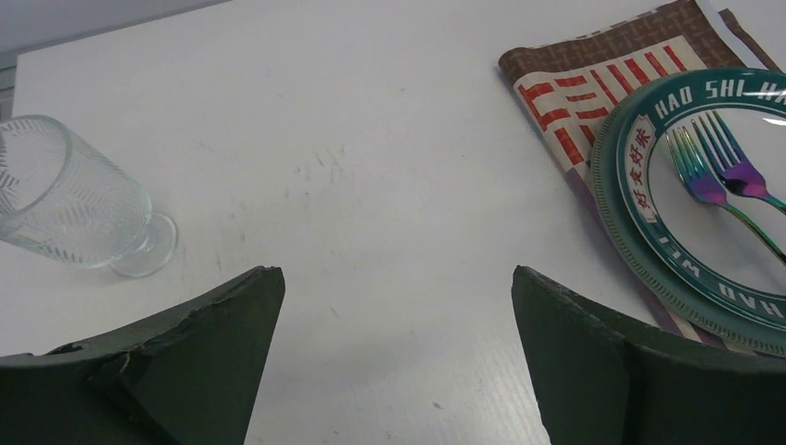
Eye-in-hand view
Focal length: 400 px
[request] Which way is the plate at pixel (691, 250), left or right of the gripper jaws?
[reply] right
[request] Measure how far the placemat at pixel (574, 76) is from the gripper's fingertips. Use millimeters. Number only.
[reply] 286
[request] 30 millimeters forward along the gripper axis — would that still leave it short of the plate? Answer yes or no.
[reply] yes
